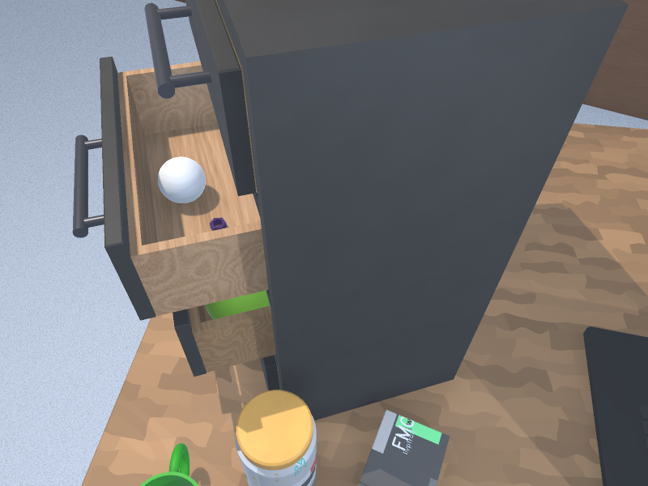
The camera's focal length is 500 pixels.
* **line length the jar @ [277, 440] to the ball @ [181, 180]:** 24 centimeters.
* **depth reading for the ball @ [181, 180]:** 44 centimeters.
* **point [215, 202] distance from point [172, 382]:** 26 centimeters.
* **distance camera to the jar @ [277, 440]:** 43 centimeters.
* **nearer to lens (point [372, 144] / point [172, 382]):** Point [372, 144].
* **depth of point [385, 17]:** 26 centimeters.
